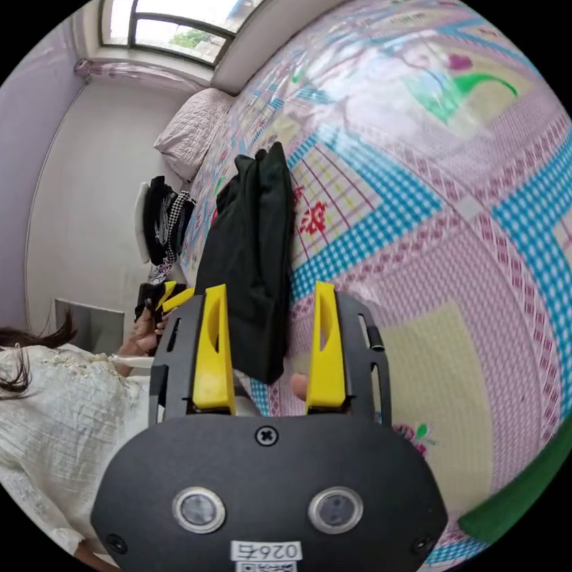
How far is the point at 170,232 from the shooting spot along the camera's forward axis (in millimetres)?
1387

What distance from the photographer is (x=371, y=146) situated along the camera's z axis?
0.663 ft

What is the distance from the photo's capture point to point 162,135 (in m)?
1.675

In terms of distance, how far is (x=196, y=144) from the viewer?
183.5cm

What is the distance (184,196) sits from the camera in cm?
135.0

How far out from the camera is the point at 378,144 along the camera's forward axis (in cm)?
19.4

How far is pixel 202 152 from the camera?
1.912 m

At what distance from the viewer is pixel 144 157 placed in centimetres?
194.6

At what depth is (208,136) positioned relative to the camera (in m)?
1.840
